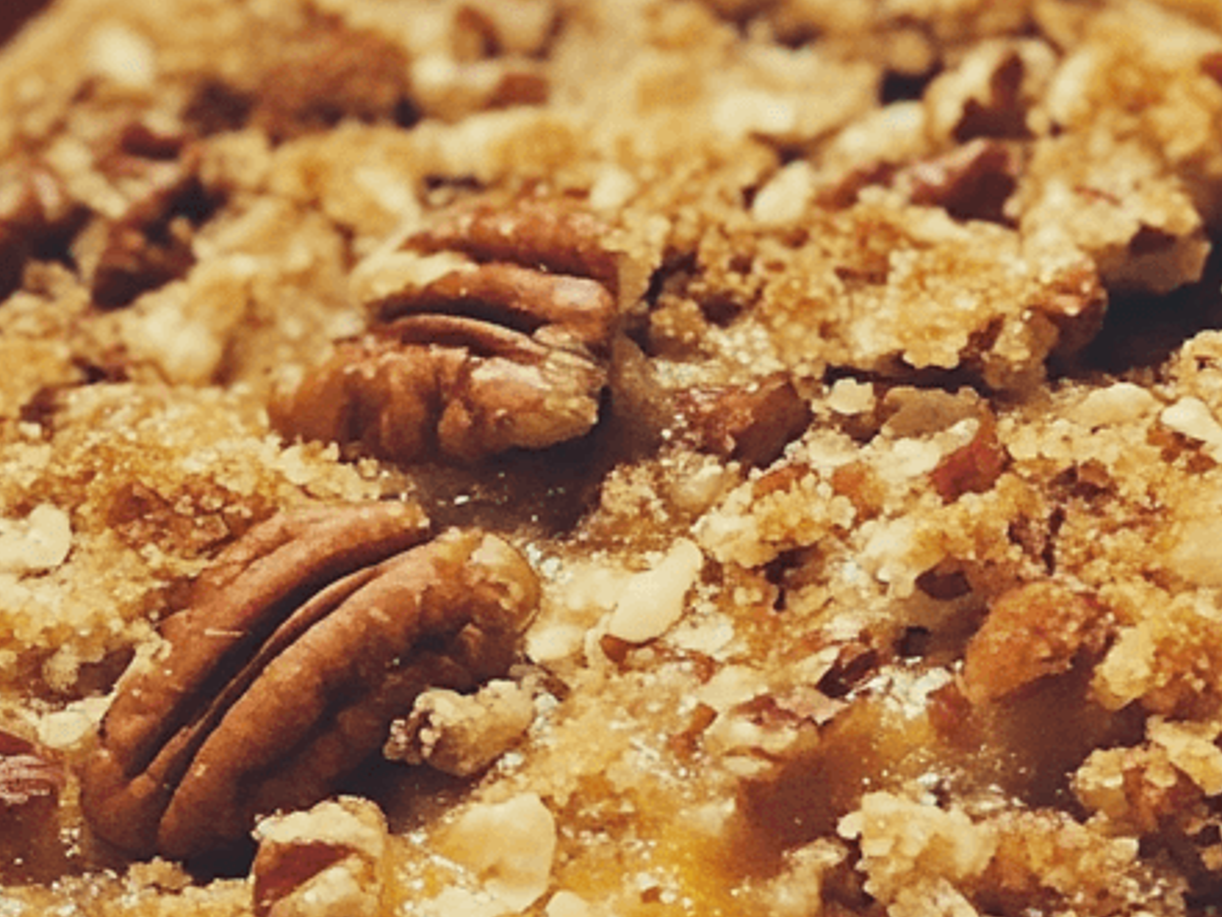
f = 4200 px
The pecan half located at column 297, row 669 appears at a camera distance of 25 cm.
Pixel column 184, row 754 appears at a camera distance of 26 cm.
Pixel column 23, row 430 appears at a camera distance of 28 cm.
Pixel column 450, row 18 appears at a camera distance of 31 cm.
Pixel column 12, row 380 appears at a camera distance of 28 cm.
